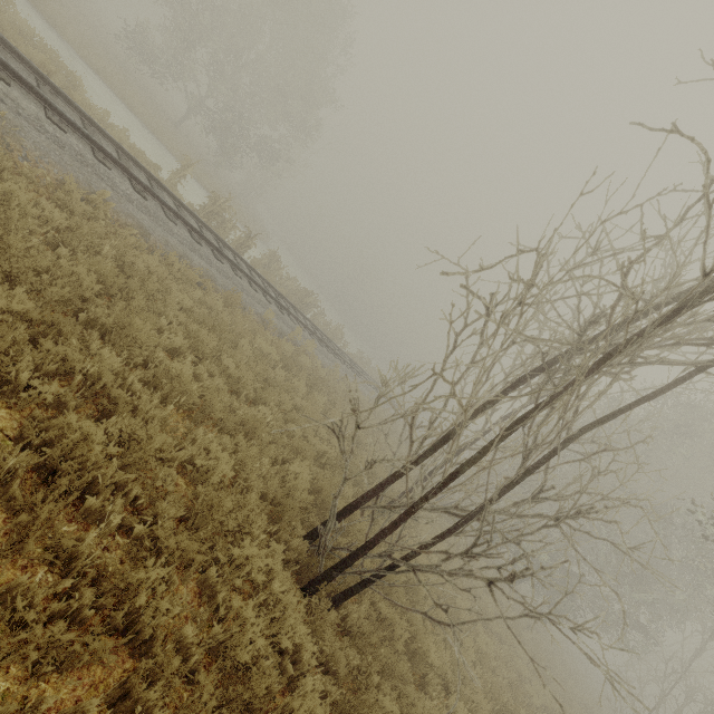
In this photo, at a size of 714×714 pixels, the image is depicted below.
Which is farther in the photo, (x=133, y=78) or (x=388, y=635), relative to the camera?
(x=133, y=78)

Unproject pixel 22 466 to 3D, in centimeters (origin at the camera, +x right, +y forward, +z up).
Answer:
(-293, 313, -96)

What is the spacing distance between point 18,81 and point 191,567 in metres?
9.48

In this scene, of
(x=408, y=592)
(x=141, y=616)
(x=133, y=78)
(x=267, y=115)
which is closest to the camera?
(x=141, y=616)

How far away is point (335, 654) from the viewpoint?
4.88 meters

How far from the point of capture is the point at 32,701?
7.93ft

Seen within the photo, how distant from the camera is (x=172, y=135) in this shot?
2527 centimetres

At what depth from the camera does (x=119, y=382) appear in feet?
14.9

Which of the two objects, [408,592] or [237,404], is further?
[408,592]

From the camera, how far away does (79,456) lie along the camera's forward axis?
11.6ft

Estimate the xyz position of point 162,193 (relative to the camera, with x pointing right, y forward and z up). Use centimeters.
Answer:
(-595, 1091, 500)

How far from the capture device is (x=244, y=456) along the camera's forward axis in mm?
5867

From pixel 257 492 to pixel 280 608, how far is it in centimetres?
175

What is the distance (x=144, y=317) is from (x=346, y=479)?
4.22m

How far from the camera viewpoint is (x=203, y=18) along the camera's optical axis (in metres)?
24.0

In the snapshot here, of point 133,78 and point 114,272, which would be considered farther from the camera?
point 133,78

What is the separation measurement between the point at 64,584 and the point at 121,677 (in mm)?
934

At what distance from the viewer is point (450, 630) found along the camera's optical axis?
9.22 m

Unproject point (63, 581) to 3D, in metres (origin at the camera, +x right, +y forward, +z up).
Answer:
(-2.30, 2.80, -1.76)

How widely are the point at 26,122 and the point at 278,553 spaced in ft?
29.3

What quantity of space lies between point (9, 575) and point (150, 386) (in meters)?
2.98

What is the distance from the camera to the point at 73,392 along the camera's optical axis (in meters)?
4.34

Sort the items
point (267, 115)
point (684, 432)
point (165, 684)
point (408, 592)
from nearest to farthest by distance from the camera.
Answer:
point (165, 684) → point (408, 592) → point (684, 432) → point (267, 115)
